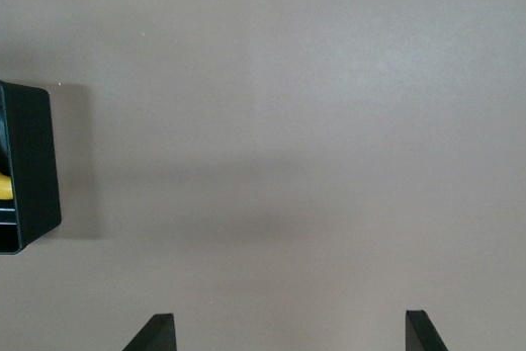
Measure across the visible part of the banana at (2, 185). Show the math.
Actual span ≈ 4.1 cm
Edges: (2, 173), (2, 199)
Span in pixels = 199 - 173 = 26 px
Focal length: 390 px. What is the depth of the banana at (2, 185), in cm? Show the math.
Distance = focal length · actual span / span in pixels = 390 · 4.1 / 26 = 61.5 cm
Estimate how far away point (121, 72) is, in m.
0.599
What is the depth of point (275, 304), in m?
0.663
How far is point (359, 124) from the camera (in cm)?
60.5
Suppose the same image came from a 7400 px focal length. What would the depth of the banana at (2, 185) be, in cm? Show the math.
Distance = focal length · actual span / span in pixels = 7400 · 4.1 / 26 = 1166.9 cm
